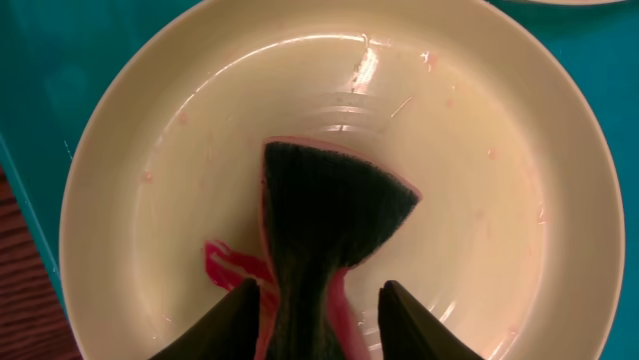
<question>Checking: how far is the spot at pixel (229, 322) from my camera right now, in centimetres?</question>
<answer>Roughly 6.7 centimetres.</answer>
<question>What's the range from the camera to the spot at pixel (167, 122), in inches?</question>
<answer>It's 4.6 inches away.</answer>
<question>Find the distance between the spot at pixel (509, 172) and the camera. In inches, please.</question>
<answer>I'd say 4.8 inches.</answer>
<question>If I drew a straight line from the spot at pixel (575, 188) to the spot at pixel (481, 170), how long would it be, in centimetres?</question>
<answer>3.2 centimetres</answer>
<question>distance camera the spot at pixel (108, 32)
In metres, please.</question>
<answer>The spot at pixel (108, 32) sits about 0.122 metres away.</answer>
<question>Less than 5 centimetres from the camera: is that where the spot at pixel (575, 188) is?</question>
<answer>nope</answer>
